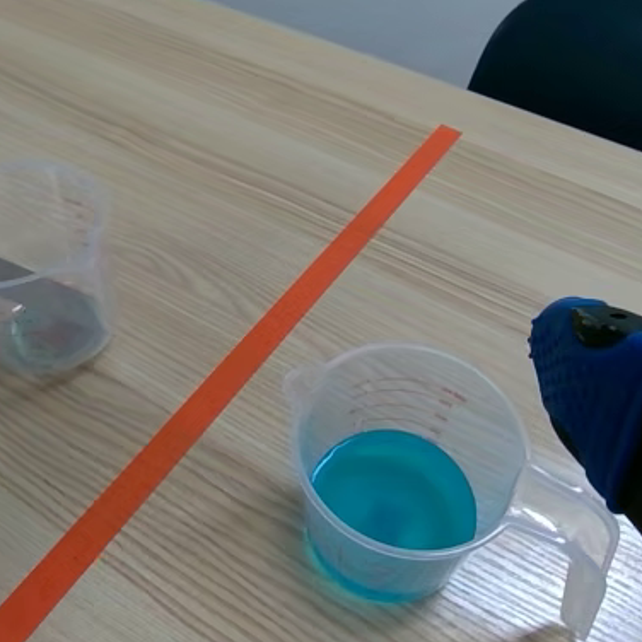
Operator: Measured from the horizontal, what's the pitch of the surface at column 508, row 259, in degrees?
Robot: 0 deg
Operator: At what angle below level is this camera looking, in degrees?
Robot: 51 deg
